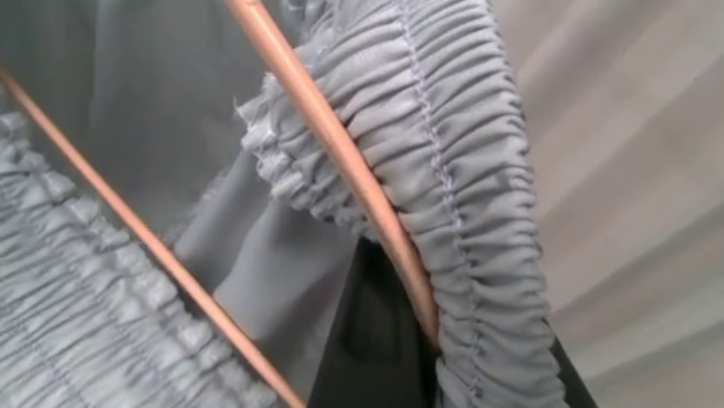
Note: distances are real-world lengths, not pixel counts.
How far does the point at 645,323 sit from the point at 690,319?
91mm

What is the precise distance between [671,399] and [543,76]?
75.7cm

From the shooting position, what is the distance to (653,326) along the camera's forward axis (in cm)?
107.8

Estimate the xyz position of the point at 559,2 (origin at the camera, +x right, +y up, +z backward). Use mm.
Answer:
(397, 404, -1035)

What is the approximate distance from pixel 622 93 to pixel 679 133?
13.0 centimetres

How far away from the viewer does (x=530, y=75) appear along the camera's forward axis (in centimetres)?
112.7

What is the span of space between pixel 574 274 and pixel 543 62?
484 mm

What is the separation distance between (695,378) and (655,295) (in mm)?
194

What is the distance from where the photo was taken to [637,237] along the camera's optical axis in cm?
105.3

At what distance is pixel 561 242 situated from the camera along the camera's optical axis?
119.2 cm

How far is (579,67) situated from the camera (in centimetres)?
104.8

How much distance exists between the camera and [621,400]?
3.926 feet

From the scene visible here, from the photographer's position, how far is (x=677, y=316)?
3.403ft

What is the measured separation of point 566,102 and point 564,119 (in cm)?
3.5

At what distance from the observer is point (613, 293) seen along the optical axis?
44.37 inches

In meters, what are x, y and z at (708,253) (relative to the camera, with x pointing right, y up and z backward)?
(0.660, -0.094, -0.962)

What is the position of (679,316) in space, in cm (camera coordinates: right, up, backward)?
(65.0, -23.0, -103.4)

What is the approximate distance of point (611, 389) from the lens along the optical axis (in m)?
1.191
